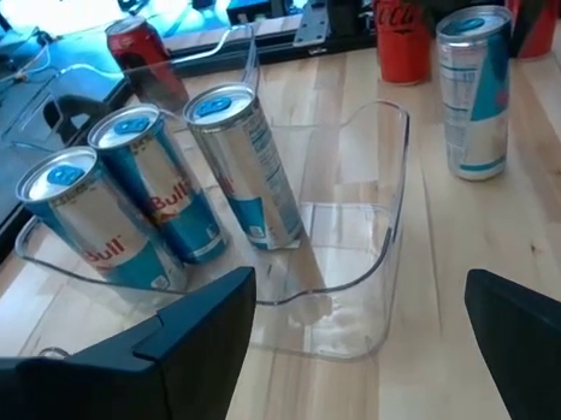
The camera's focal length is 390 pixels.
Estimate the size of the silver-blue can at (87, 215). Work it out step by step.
Physical size ≈ 11.0 cm
Opposite edges: (44, 159), (143, 287)
Size in the image = √((143 - 44)² + (287 - 159)²) = 162 px
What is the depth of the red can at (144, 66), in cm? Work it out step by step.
Physical size ≈ 6.2 cm
Opposite edges: (126, 77), (167, 54)
Size in the image = √((167 - 126)² + (77 - 54)²) = 47 px
Distance from the camera = focal length · physical size / size in the image = 390 · 6.2 / 47 = 51.4 cm
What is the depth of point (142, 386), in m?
0.053
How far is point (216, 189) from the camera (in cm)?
43.1
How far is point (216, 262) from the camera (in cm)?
35.5
